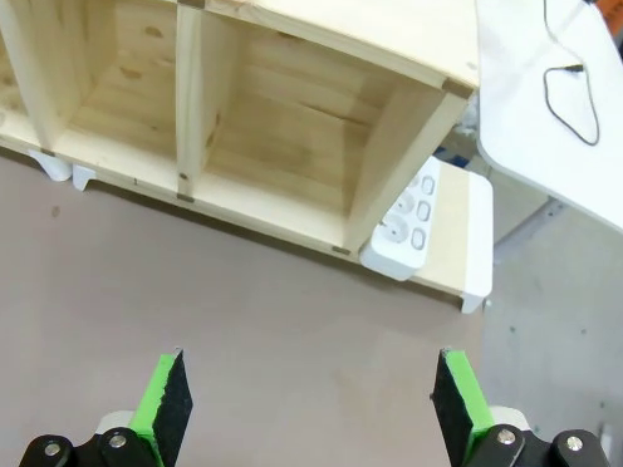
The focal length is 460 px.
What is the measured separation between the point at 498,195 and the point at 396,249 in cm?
165.8

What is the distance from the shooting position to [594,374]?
5.421 feet

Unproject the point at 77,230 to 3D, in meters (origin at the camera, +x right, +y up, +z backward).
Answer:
(-0.293, 0.004, -0.517)

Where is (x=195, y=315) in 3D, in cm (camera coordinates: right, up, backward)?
(-13.5, -9.5, -51.0)

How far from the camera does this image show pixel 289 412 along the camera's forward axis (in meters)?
0.485

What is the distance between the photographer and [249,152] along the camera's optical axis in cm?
54.5

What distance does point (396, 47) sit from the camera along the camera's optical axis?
0.925 ft

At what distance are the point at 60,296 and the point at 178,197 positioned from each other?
18.6 cm

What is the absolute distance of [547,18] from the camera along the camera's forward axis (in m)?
1.182

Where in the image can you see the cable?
(547, 32)

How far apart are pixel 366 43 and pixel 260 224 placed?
28.0 centimetres

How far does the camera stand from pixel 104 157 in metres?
0.496

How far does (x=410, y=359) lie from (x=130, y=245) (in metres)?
0.376

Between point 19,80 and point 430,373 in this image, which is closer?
point 19,80

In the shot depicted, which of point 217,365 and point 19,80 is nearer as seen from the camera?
point 19,80

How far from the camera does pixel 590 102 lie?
1.010m

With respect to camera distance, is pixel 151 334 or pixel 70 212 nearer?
pixel 151 334

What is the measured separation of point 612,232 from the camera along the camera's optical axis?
209.4 centimetres

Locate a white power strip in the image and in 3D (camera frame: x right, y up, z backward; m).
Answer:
(408, 221), at (0.116, 0.014, -0.533)
